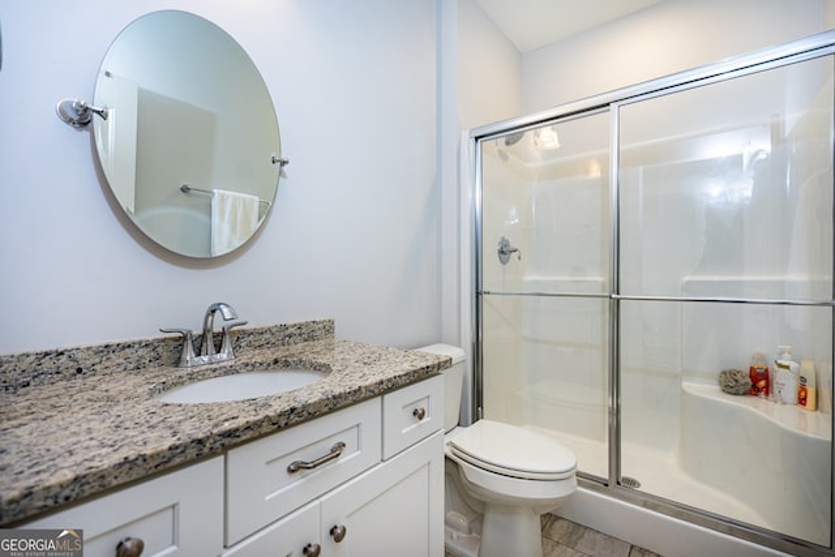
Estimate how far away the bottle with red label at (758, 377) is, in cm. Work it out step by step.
Edges: (757, 352), (762, 397)
True size ≈ 21.0 cm
Size in the image = √((762 - 757)² + (397 - 352)²) = 45 px
Focal length ≈ 380 px
Distance = focal length · true size / size in the image = 380 · 21.0 / 45 = 177.3 cm
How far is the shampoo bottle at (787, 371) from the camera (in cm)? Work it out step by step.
Edges: (787, 345), (784, 404)
True size ≈ 25.0 cm
Size in the image = √((787 - 784)² + (404 - 345)²) = 59 px
Distance = focal length · true size / size in the image = 380 · 25.0 / 59 = 161.0 cm
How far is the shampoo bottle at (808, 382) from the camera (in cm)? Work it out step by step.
Edges: (807, 360), (807, 410)
True size ≈ 20.3 cm
Size in the image = 410 - 360 = 50 px
Distance = focal length · true size / size in the image = 380 · 20.3 / 50 = 154.3 cm
